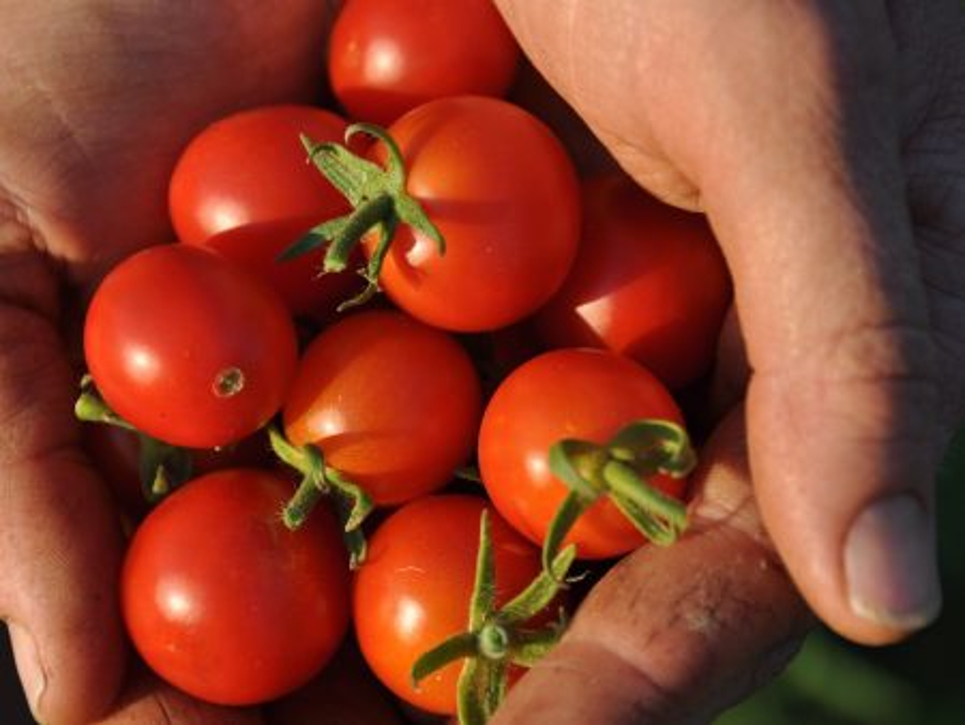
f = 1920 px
Width across the green calyx located at (367, 206), please.
24 millimeters
How far is the green calyx located at (367, 206) from me, looking through this camera?
A. 355 millimeters
B. 253 millimeters
B
